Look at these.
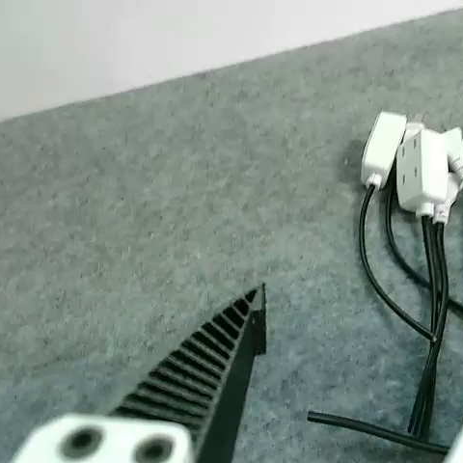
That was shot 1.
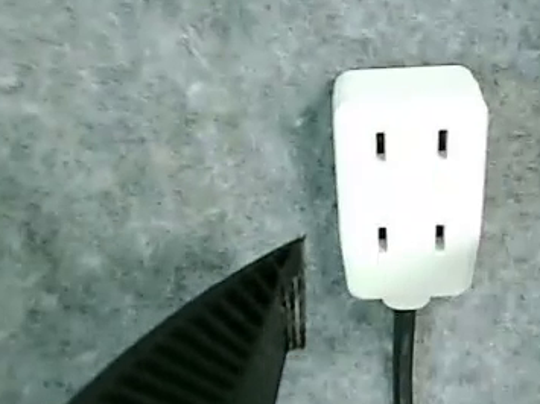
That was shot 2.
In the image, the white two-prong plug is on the right.
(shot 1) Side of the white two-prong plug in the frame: right.
